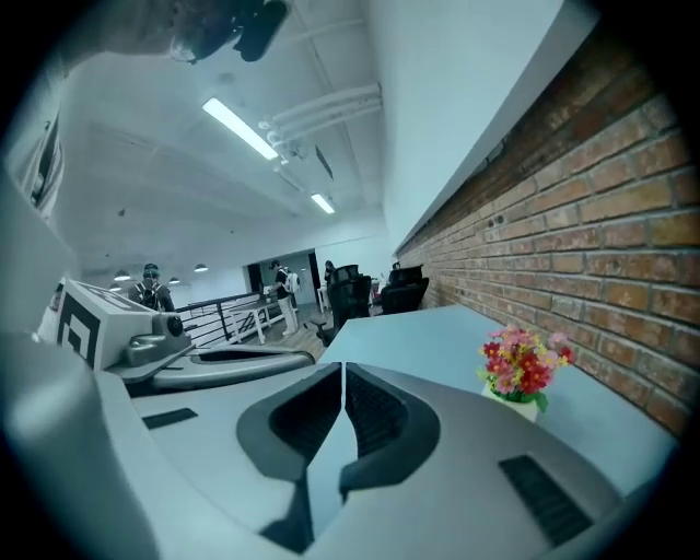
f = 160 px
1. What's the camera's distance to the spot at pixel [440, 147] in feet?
Roughly 1.9 ft from the viewpoint.
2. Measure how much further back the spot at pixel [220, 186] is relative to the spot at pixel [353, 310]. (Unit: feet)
About 3.4 ft further away.
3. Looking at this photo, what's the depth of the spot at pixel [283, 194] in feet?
Estimated at 12.1 ft.
